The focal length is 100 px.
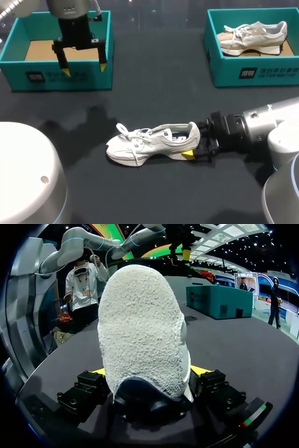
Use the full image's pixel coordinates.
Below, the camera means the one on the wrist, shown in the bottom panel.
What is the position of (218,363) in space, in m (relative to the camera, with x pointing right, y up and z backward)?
(0.114, -0.055, -0.135)

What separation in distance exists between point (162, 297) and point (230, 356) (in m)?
0.179

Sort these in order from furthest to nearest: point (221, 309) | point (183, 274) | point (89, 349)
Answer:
1. point (183, 274)
2. point (221, 309)
3. point (89, 349)

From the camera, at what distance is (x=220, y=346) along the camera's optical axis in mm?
179

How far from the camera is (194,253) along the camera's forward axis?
4.313 metres

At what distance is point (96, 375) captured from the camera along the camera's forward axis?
71mm

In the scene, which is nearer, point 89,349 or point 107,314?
point 107,314

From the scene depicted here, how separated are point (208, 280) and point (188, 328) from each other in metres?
2.978

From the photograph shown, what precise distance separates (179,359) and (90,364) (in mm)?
185

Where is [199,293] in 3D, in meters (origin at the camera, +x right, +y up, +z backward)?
(0.249, 0.198, -0.445)

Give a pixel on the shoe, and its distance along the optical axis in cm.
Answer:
(140, 331), 5.8 cm

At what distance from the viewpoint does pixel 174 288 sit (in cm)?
240.1

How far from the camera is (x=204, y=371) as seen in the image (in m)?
0.081

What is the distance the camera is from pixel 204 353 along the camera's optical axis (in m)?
0.168

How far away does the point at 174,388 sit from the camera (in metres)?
0.056

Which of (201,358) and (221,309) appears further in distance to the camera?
(221,309)

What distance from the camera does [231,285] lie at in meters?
4.625

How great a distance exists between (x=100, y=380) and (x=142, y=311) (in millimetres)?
68
